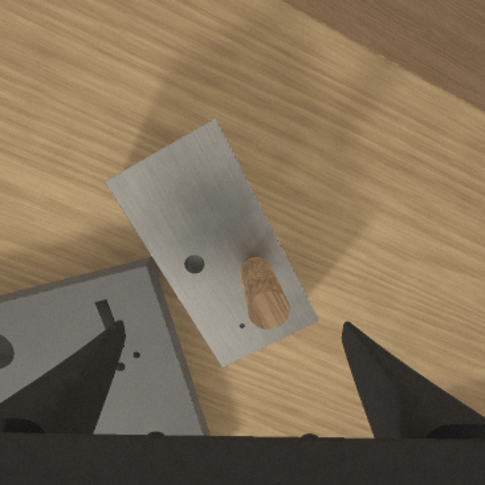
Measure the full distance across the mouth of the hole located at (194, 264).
14 millimeters

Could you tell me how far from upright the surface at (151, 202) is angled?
90 degrees

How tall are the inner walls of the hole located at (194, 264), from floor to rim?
14 millimeters

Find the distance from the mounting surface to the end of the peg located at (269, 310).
56 millimeters

